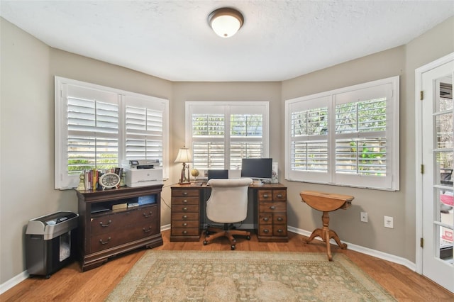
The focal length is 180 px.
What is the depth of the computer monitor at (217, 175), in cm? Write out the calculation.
Edge pixels: (207, 174), (228, 174)
Real size ≈ 33.7 cm
Apparent size = 228 − 207 = 21 px
Depth = focal length × real size ÷ apparent size = 180 × 33.7 ÷ 21 = 288.9 cm
